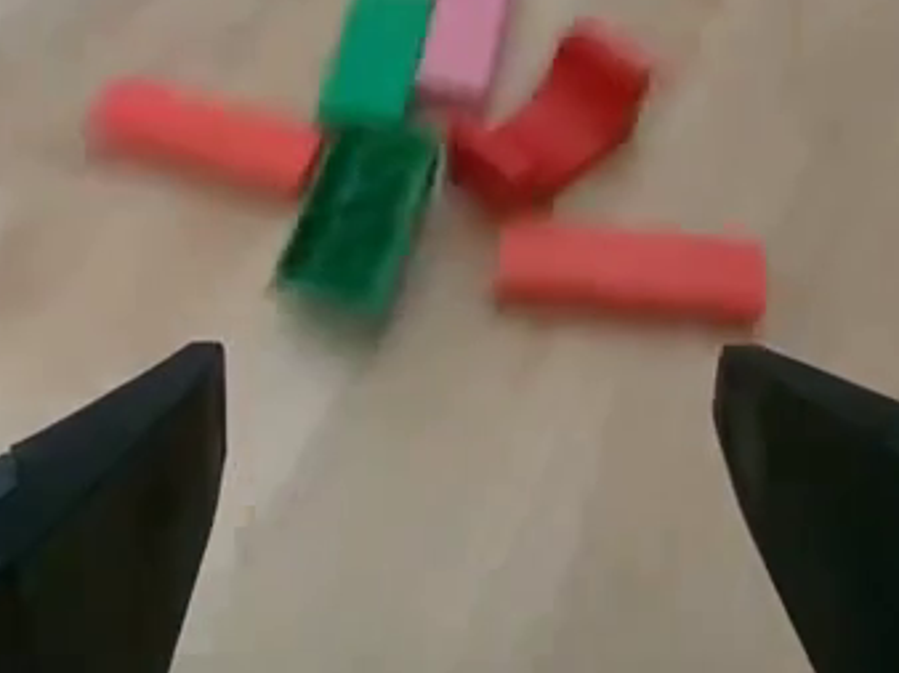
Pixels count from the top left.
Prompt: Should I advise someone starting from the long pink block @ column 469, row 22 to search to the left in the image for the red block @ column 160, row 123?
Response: yes

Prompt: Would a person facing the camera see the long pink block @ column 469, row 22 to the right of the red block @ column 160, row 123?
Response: no

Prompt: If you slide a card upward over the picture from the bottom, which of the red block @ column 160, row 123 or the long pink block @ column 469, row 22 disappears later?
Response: the long pink block

